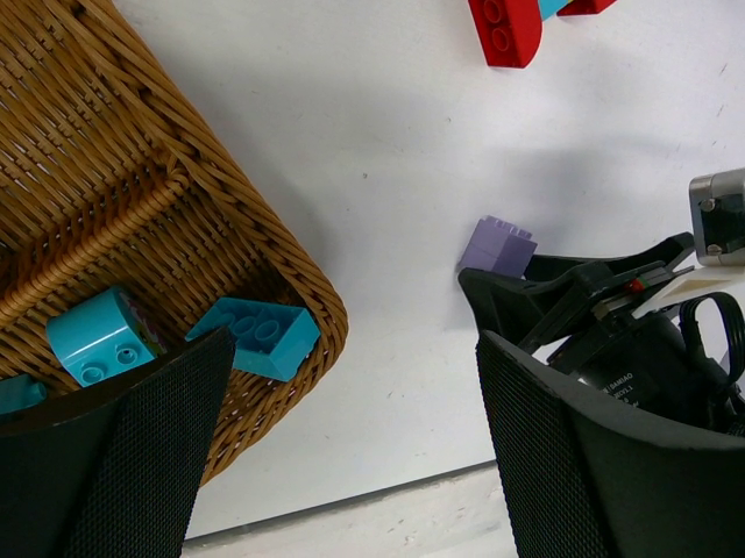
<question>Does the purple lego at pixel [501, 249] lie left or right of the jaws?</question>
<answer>Right</answer>
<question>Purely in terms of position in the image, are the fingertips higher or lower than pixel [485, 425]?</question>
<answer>Higher</answer>
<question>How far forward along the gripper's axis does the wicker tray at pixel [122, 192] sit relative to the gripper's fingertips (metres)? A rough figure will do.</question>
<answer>0.07 metres</answer>
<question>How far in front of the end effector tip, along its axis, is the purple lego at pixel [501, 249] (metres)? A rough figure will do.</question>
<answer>0.14 metres</answer>
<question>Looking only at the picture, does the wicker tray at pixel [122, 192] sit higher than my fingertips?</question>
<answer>Yes</answer>
